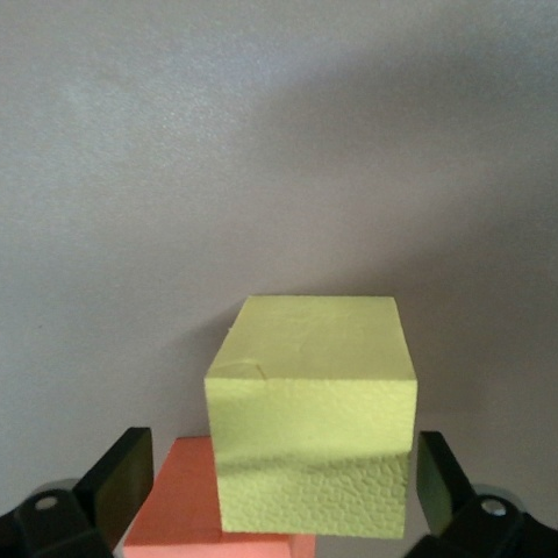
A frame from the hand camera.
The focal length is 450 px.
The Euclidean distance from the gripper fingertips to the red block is 2 inches.
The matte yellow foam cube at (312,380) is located 2 inches from the end effector's fingertips.
